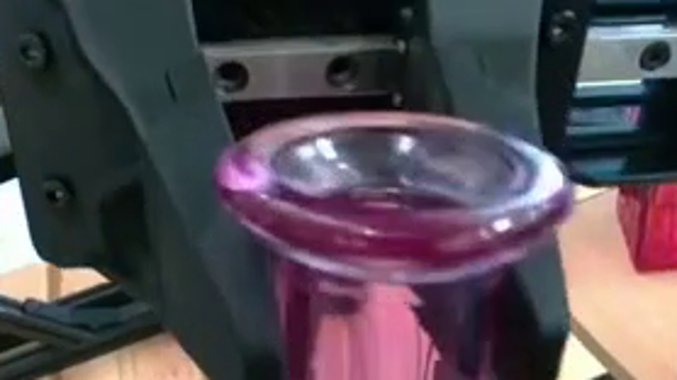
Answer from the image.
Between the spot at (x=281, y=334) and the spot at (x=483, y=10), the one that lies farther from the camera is the spot at (x=483, y=10).
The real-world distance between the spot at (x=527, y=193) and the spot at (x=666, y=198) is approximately 0.299 m.
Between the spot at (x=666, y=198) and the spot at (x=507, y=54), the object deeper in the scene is the spot at (x=666, y=198).
